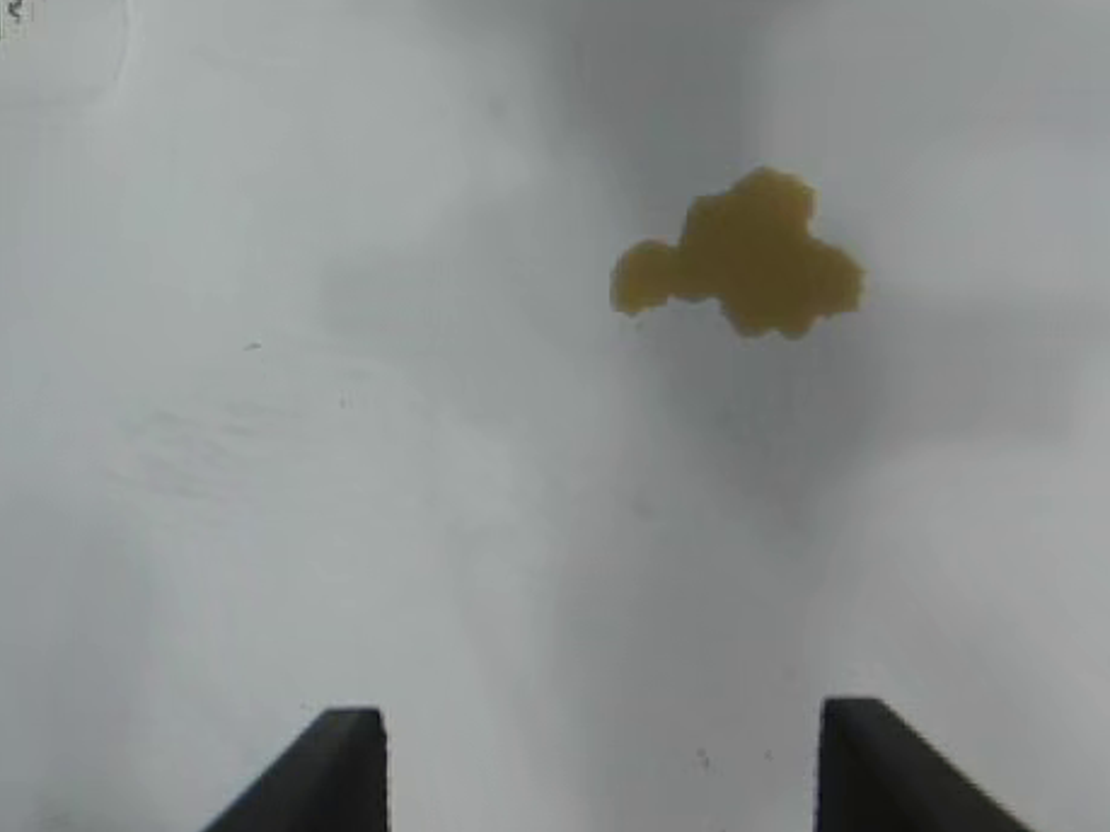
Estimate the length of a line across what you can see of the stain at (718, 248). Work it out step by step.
Real size ≈ 3.8 cm
Edges: (694, 202), (763, 335)
Size in pixels = √((763 − 694)² + (335 − 202)²) = 150 px
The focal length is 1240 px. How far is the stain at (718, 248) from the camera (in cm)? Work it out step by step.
Depth = focal length × real size / size in pixels = 1240 × 3.8 / 150 = 31.4 cm
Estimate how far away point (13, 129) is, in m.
0.43
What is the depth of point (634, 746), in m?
0.33
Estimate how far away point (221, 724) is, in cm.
40.9
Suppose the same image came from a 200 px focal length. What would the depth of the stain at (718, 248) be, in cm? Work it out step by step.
Depth = focal length × real size / size in pixels = 200 × 3.8 / 150 = 5.1 cm
